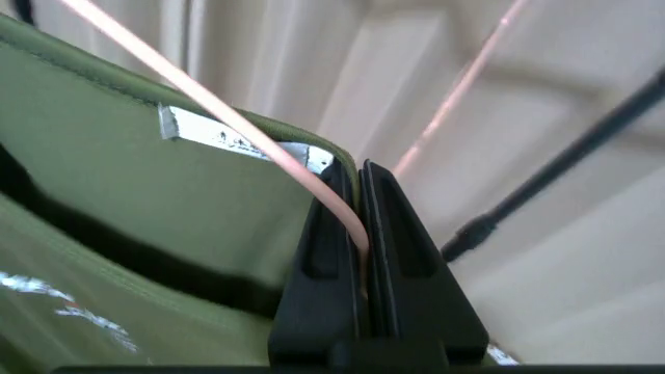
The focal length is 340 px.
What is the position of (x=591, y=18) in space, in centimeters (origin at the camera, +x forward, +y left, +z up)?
(42.2, -32.5, 21.5)

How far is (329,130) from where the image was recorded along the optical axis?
66.6 cm

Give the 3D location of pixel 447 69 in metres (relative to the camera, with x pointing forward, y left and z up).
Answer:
(0.522, -0.178, 0.185)

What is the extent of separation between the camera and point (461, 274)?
0.833 metres

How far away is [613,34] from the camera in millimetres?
427

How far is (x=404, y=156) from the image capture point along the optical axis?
2.152 feet

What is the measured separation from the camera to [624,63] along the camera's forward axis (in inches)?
17.44

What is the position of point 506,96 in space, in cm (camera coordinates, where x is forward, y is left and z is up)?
(52.0, -26.8, 14.3)

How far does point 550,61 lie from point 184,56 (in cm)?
61.1

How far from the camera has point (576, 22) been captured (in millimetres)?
431

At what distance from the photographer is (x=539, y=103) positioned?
1.673 ft

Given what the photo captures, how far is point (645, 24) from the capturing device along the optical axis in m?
0.411

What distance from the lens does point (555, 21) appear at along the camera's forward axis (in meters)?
0.437
